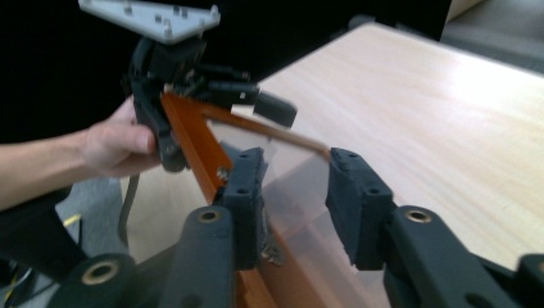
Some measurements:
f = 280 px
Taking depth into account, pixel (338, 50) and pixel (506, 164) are 0.370 metres apart.
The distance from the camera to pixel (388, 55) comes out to 0.515 metres.
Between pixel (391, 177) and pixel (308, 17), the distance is 0.958 metres.
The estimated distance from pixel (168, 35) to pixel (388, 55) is 0.445 metres.
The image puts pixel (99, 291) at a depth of 0.051 metres.
